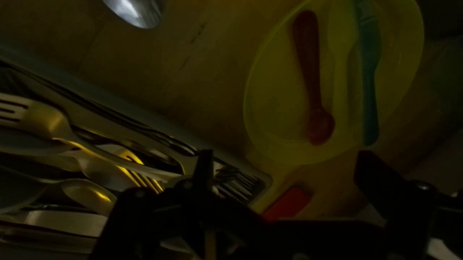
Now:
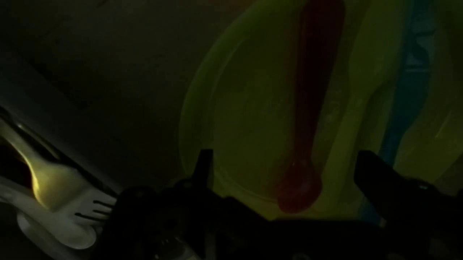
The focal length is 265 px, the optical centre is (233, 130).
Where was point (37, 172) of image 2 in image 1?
[184, 164]
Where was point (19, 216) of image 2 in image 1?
hidden
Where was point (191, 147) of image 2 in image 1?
[247, 125]
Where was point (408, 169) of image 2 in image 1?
[386, 90]
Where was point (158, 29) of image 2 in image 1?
[214, 66]
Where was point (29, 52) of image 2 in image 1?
[150, 105]
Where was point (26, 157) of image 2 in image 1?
[177, 159]
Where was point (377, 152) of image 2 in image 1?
[362, 87]
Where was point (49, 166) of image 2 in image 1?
[190, 159]
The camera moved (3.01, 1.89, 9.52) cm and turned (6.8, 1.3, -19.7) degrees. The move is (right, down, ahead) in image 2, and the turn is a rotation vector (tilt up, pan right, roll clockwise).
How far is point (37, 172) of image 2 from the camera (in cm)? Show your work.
Match in image 1: (184, 164)
Lens distortion: small
Corrected for the turn = (184, 164) rotated by (-6.8, -1.3, 19.7) degrees = (163, 176)
Parallax in x = 163 - 37 = 126 px
Pixels from centre = 163 - 233 = -70 px
Depth = (focal length · move right - pixels from centre · move ahead) / parallax = (265 · 3.01 - (-70) · 9.52) / 126 = (797.65 - (-666.4)) / 126 = 1464.05 / 126 = 11.6 cm
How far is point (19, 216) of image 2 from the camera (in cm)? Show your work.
Match in image 1: hidden, so can't triangulate
Depth by eye ≈ 16.6 cm
